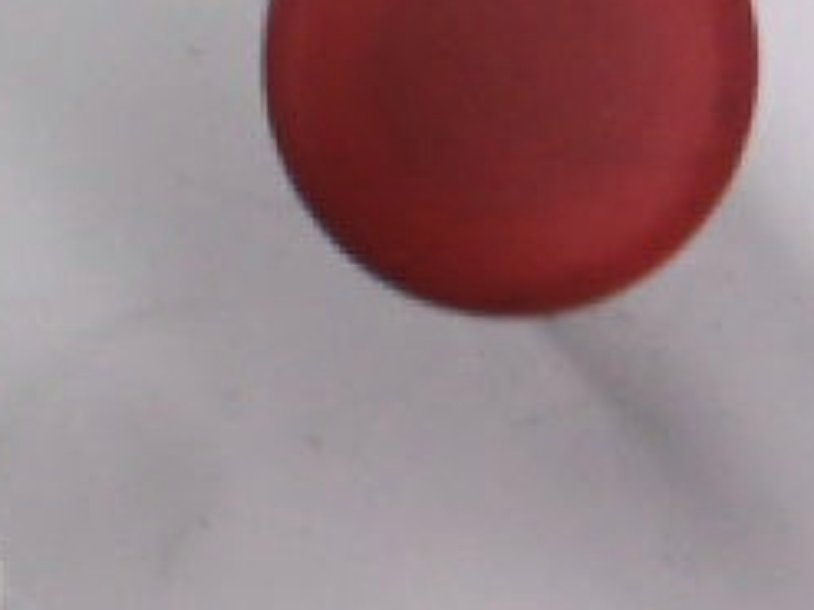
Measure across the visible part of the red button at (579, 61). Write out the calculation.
Physical size ~ 3.8 cm
Endpoints: (268, 61), (756, 61)
Size in pixels = 756 - 268 = 488 px
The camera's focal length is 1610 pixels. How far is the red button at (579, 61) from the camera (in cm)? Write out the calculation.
Depth = focal length * physical size / size in pixels = 1610 * 3.8 / 488 = 12.5 cm
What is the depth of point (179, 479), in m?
0.205
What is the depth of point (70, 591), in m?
0.207
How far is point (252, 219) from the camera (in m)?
0.199
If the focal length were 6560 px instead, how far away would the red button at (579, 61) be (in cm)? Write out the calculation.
Depth = focal length * physical size / size in pixels = 6560 * 3.8 / 488 = 51.1 cm
